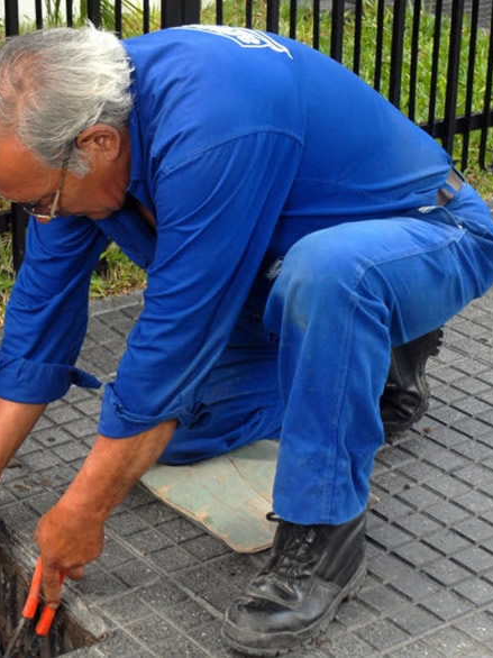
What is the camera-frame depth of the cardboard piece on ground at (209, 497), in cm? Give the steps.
Edge pixels: (141, 482), (273, 482)
True size across the view: about 33.8 cm
Size in the image = 273 - 141 = 132 px
Focal length: about 1390 px
Distance = focal length * true size / size in the image = 1390 * 33.8 / 132 = 355.9 cm
